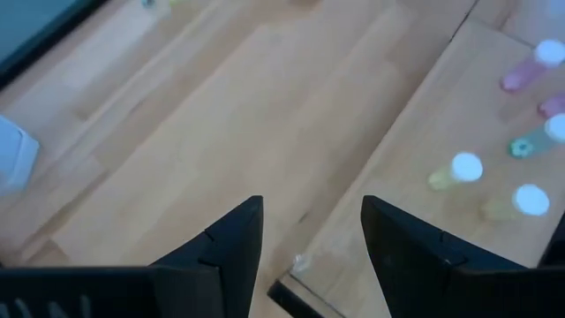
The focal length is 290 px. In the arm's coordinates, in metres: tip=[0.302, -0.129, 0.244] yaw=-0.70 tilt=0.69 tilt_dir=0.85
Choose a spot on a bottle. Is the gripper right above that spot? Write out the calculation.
Bottle: pixel (463, 170)
Where the gripper would land: (290, 247)
Error right in the picture: about 0.154 m
Error up in the picture: about 0.061 m
Picture right, in the arm's axes = (cos(yaw), sin(yaw)) = (cos(-0.70), sin(-0.70)) = (0.765, -0.644)
Picture up, in the arm's axes = (-sin(yaw), cos(yaw)) = (0.644, 0.765)
Move = error right * picture right + error up * picture up = 0.154 * (0.765, -0.644) + 0.061 * (0.644, 0.765) = (0.157, -0.053) m
New position = tip + move = (0.302, -0.129) + (0.157, -0.053) = (0.459, -0.182) m
Length of the move = sqrt(0.157^2 + (-0.053)^2) = 0.166 m
Lined up (within 0.02 m)? 0.166 >= 0.02, so no
